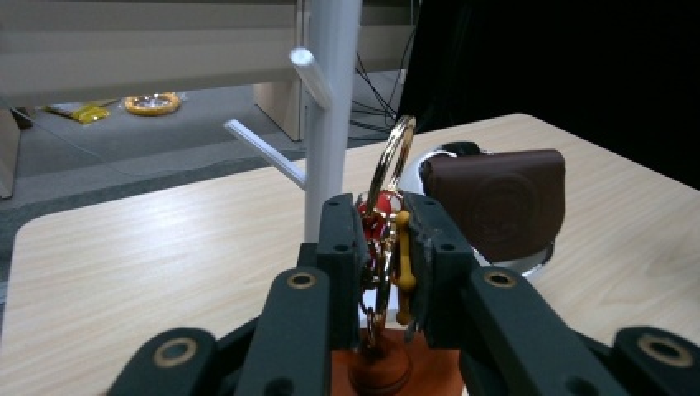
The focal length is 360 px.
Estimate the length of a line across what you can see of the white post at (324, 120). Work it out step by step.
Physical size ≈ 1.8 cm
Opposite edges: (308, 119), (347, 122)
Size in the image = √((347 - 308)² + (122 - 119)²) = 39 px
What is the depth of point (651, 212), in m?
0.478
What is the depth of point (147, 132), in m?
1.819
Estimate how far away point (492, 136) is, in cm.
62.3
